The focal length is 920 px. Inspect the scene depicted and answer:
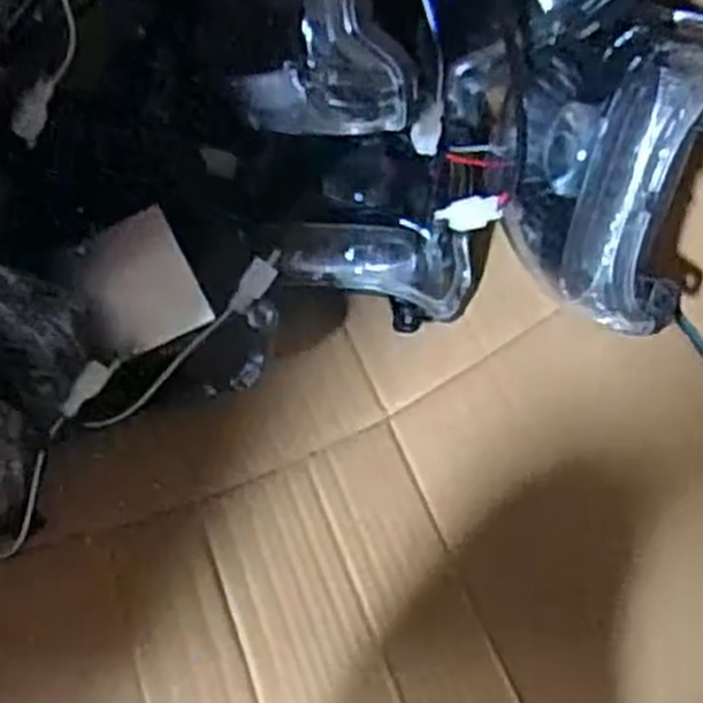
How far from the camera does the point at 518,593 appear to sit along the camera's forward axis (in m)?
0.417

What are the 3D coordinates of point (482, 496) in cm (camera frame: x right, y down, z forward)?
(6.6, 7.4, 45.2)

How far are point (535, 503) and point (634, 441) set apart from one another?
56 mm

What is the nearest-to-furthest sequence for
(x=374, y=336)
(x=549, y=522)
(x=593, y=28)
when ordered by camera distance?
(x=593, y=28) < (x=549, y=522) < (x=374, y=336)

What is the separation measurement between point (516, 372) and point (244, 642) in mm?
195

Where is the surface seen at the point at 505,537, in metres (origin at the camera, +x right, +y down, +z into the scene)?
(0.075, 0.091, 0.434)

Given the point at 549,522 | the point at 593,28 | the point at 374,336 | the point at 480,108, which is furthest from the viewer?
the point at 374,336

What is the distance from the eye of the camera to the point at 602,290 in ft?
1.345

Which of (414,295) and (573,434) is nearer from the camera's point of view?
(573,434)

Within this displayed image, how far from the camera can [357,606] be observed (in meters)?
0.442

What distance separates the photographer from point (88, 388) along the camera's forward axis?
1.548 feet

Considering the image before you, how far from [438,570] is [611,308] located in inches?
5.90

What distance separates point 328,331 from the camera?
0.536m

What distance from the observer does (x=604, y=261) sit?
0.404 metres

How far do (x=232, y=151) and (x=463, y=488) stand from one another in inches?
8.60

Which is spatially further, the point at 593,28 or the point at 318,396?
the point at 318,396

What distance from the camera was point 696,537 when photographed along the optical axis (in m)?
0.379

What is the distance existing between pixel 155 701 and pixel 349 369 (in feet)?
0.669

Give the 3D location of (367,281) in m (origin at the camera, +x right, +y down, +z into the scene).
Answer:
(0.009, -0.034, 0.488)

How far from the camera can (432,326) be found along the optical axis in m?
0.509

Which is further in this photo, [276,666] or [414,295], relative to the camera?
[414,295]

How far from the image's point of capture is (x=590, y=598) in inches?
15.61
